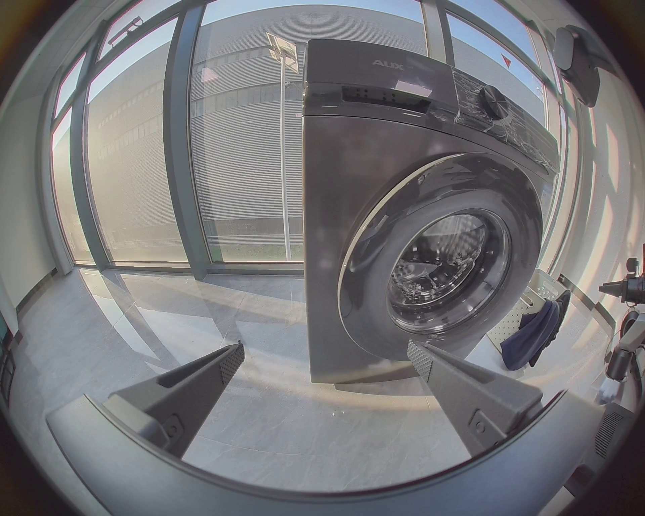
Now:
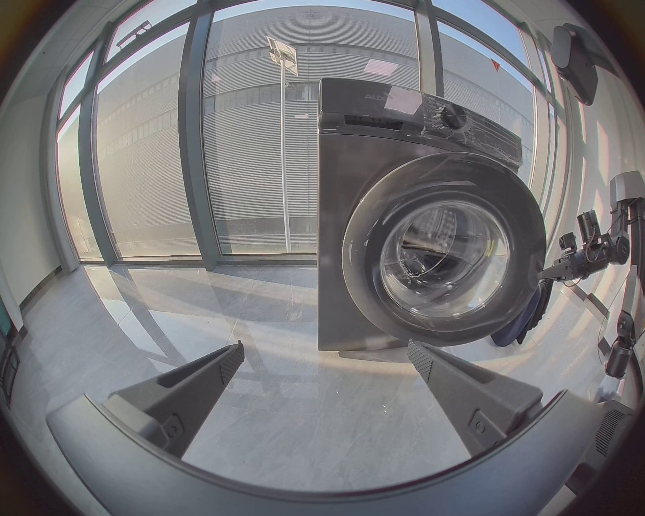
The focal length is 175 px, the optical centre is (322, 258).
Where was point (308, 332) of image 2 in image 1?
[300, 358]
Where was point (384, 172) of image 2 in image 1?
[401, 174]
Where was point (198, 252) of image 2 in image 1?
[186, 259]
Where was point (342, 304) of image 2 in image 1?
[338, 341]
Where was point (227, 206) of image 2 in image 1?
[218, 208]
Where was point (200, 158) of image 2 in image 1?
[187, 158]
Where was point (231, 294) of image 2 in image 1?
[220, 308]
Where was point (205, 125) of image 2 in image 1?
[193, 122]
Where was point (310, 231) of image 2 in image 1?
hidden
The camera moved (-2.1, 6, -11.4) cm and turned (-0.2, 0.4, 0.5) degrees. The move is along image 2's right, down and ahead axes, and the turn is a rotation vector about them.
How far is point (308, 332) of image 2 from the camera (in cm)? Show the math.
In image 1: (300, 358)
Lens distortion: too large to triangulate
Depth ~ 74.1 cm
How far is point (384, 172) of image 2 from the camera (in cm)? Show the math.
In image 1: (401, 174)
Lens distortion: too large to triangulate
Depth ~ 33.6 cm
